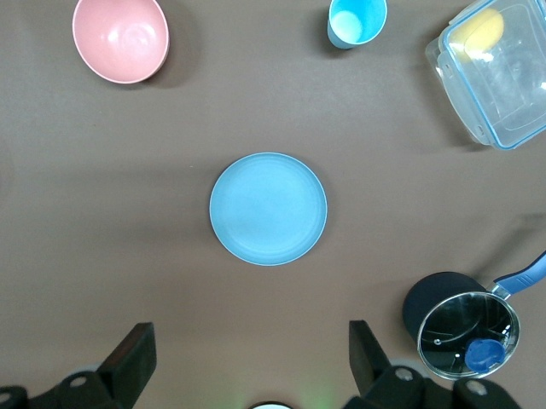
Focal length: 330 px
Prompt: Tell me the width of the blue plate @ x=267, y=208 in the real world.
Response: 20.5cm.

Prompt: which one is more distant the pink bowl @ x=120, y=38 or the black pot @ x=461, y=324
Response: The black pot.

Prompt: Range to the blue plate @ x=267, y=208?
Response: 58.0cm.

